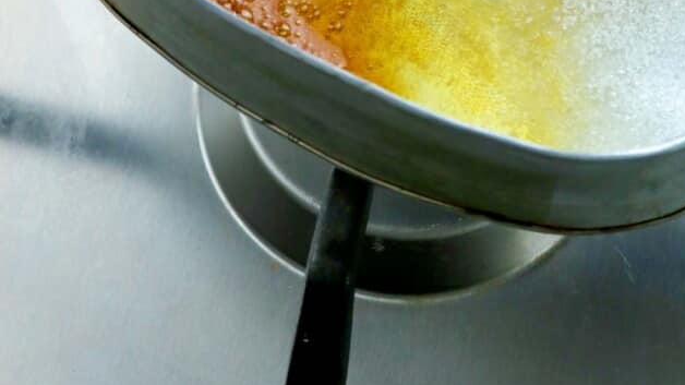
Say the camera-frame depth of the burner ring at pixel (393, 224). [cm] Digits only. 48.3
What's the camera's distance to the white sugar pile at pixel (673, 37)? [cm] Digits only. 46.1
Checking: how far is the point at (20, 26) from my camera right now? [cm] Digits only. 50.5
